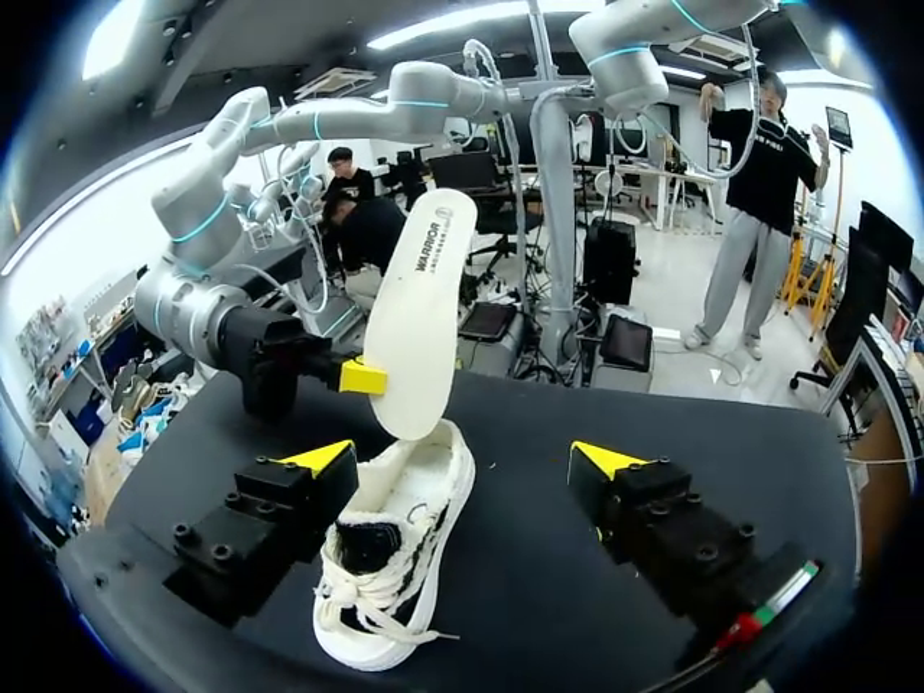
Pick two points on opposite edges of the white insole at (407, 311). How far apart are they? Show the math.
Actual size ≈ 8.0 cm
Edges: (373, 306), (459, 319)
Size in pixels = √((459 − 373)² + (319 − 306)²) = 87 px
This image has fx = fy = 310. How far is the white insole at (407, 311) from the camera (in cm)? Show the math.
Distance = focal length × actual size / size in pixels = 310 × 8.0 / 87 = 28.5 cm
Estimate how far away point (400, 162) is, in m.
3.357
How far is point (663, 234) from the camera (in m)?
2.963
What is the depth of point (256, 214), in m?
1.087
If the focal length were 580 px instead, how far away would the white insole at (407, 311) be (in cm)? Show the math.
Distance = focal length × actual size / size in pixels = 580 × 8.0 / 87 = 53.3 cm
